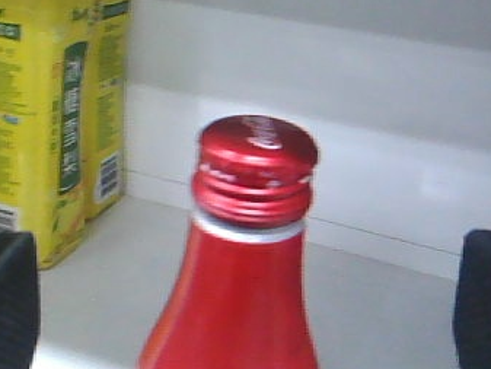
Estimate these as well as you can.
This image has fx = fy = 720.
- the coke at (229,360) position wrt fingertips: 5 mm left / 48 mm down / 36 mm forward.
